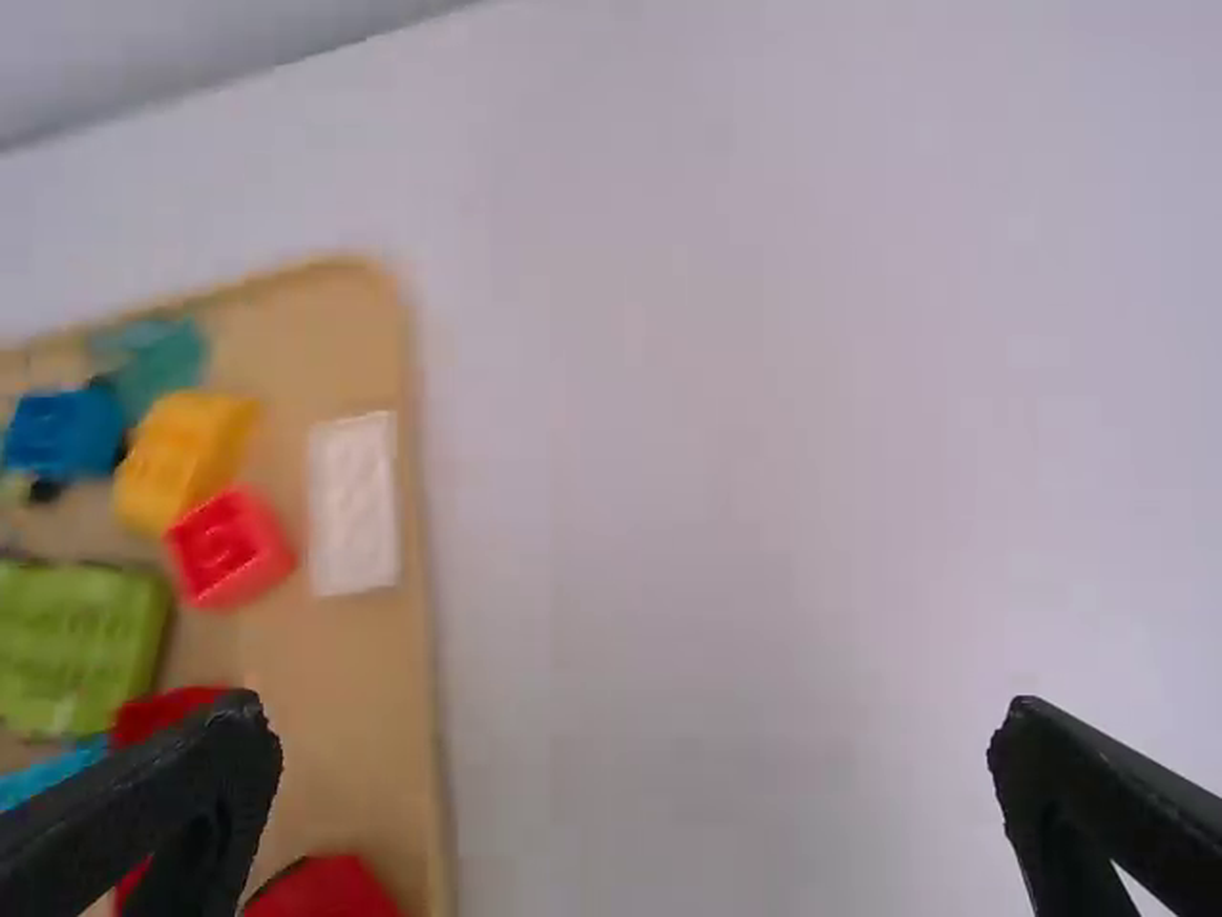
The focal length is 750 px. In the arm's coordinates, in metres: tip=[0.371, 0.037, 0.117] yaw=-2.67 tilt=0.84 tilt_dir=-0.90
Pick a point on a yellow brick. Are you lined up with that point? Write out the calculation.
Yellow brick: at (184, 461)
Spot straight below the gripper: (734, 742)
Offset right in the picture ≈ -0.193 m
Offset up in the picture ≈ 0.099 m
Picture right, in the arm's axes = (cos(yaw), sin(yaw)) = (cos(-2.67), sin(-2.67)) = (-0.891, -0.454)
Picture up, in the arm's axes = (-sin(yaw), cos(yaw)) = (0.454, -0.891)
Move = offset right × picture right + offset up × picture up = -0.193 × (-0.891, -0.454) + 0.099 × (0.454, -0.891) = (0.217, -0.001) m
Target = tip + move = (0.371, 0.037) + (0.217, -0.001) = (0.588, 0.036) m
Distance to move = √(0.217² + (-0.001)²) = 0.217 m
Lined up (within 0.02 m)? 0.217 ≥ 0.02, so no
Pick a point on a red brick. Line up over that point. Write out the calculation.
Red brick: at (231, 547)
Spot straight below the gripper: (734, 742)
Offset right in the picture ≈ -0.167 m
Offset up in the picture ≈ 0.065 m
Picture right, in the arm's axes = (cos(yaw), sin(yaw)) = (cos(-2.67), sin(-2.67)) = (-0.891, -0.454)
Picture up, in the arm's axes = (-sin(yaw), cos(yaw)) = (0.454, -0.891)
Move = offset right × picture right + offset up × picture up = -0.167 × (-0.891, -0.454) + 0.065 × (0.454, -0.891) = (0.178, 0.018) m
Target = tip + move = (0.371, 0.037) + (0.178, 0.018) = (0.549, 0.055) m
Distance to move = √(0.178² + 0.018²) = 0.179 m
Lined up before the move (within 0.02 m)? 0.179 ≥ 0.02, so no
